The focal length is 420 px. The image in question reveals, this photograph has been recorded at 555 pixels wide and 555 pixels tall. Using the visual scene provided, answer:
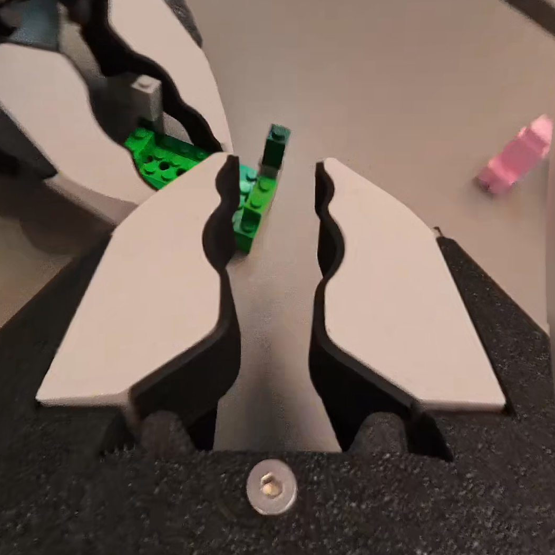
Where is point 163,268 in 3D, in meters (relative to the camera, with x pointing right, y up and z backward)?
(-0.023, 0.003, -0.086)

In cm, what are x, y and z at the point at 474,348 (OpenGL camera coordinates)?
(3.3, -1.1, -7.4)

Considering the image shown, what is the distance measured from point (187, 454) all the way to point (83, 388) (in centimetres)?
2.1

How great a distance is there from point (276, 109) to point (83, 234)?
120mm

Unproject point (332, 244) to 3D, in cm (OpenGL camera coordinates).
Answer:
(1.3, 0.8, -9.6)

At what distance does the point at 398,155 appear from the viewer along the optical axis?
226 mm

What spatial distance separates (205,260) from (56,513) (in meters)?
0.05

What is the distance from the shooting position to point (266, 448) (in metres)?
0.16

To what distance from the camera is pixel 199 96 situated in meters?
0.17

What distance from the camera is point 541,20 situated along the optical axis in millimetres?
310

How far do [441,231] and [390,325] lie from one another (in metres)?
0.15

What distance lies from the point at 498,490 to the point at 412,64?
0.27m

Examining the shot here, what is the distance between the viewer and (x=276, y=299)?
18.4cm

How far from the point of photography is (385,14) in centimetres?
27.8

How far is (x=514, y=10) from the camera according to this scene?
310 mm

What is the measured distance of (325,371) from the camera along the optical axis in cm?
7.7

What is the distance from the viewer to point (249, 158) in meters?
0.21
